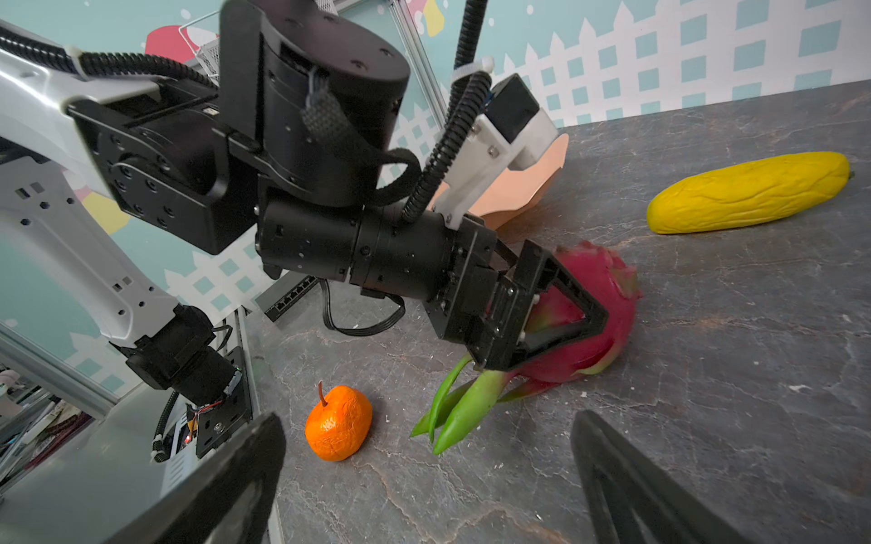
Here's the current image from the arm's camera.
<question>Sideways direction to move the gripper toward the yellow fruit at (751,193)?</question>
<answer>Right</answer>
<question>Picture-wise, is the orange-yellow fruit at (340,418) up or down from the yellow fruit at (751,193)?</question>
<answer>Down</answer>
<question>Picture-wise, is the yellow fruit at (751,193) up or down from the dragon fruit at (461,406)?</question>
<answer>Up</answer>
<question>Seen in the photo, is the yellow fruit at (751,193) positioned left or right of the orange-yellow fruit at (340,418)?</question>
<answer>Right</answer>
